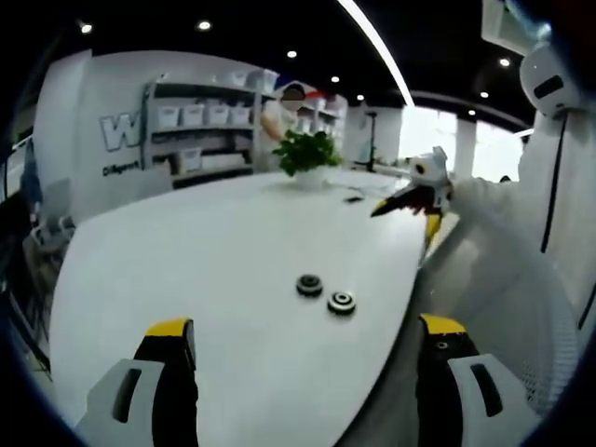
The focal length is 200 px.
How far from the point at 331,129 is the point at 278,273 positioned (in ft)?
14.837

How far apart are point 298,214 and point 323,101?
364.0 centimetres

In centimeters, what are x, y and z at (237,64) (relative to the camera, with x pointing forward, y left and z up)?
(220.3, 104.1, 260.1)

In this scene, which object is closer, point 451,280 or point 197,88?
point 451,280

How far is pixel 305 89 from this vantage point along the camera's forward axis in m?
3.491

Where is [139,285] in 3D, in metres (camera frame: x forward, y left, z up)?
(0.270, 0.311, -0.108)

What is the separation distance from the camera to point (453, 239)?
322 millimetres

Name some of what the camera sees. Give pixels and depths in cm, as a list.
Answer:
- potted plant (306, 154): 90.1 cm

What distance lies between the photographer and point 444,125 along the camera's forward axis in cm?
357.8

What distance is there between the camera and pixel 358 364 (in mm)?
190

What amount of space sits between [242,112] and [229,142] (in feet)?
2.244

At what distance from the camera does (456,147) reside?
3.558 m

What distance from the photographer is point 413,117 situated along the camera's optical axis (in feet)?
13.202

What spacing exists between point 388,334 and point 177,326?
25.8 centimetres

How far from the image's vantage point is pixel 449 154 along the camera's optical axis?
146.75 inches

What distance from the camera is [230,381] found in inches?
6.28

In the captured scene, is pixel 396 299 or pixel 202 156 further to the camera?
pixel 202 156

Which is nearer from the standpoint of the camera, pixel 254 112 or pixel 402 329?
pixel 402 329
